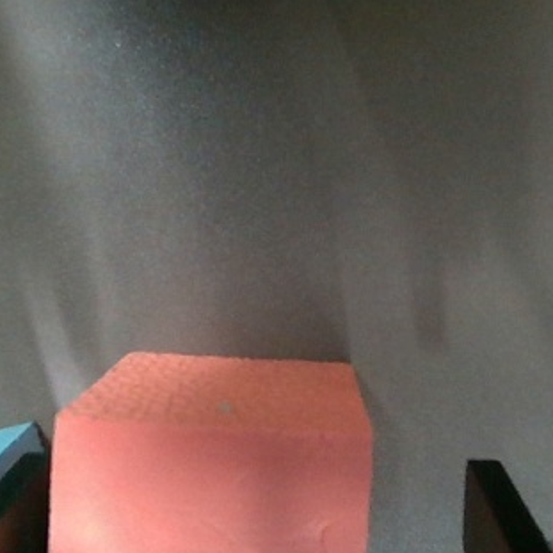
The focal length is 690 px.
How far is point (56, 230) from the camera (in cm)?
18.3
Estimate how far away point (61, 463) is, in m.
0.13
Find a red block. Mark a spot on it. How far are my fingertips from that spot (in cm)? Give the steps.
Where the fingertips would meet: at (262, 495), depth ≈ 16.4 cm
Red block: at (212, 504), depth ≈ 12.7 cm
Ahead = object depth − fingertip depth = 12.7 − 16.4 = -3.7 cm
Right of the fingertips ≈ -0.7 cm
Down from the fingertips ≈ -1.3 cm
Straight-line distance = √(ahead² + right² + down²) = √((-3.7)² + (-0.7)² + (-1.3)²) = 4.0 cm
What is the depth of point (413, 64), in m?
0.18
